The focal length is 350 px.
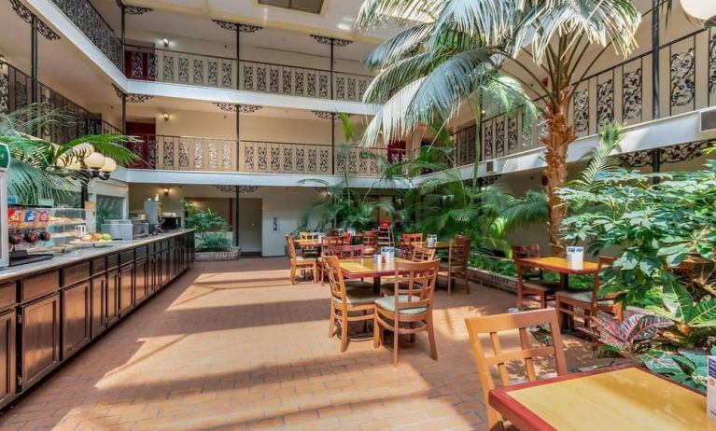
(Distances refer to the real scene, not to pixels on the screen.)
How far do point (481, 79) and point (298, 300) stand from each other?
448 cm

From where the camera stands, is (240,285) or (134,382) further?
(240,285)

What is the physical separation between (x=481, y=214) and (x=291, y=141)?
8579 millimetres

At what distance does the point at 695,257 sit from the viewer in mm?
2209

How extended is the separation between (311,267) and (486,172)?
4.79 m

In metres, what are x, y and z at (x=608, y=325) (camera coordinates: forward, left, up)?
(2.21, -1.60, -0.70)

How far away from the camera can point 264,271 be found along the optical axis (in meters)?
9.27

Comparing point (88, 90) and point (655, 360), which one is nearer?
point (655, 360)

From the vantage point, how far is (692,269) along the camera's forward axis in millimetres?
2385

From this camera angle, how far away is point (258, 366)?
350 cm

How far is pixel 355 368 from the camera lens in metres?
3.42

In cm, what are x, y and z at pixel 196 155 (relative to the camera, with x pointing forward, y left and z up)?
(1185, 554, 206)

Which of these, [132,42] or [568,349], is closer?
[568,349]

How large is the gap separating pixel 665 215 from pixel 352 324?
11.7ft

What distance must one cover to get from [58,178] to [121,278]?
1.44 metres

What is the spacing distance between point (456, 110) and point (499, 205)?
124 inches

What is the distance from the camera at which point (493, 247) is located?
805cm

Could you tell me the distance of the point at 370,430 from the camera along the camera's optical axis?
8.01 feet

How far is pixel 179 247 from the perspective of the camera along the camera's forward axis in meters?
8.11

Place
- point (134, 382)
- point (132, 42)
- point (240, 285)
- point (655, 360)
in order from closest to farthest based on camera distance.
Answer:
1. point (655, 360)
2. point (134, 382)
3. point (240, 285)
4. point (132, 42)

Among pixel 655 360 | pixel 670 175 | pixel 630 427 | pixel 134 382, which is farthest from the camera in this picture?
pixel 134 382

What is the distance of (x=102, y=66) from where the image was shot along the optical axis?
26.2 feet

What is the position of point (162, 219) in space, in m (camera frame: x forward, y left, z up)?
(8.48, 4.79, -0.10)
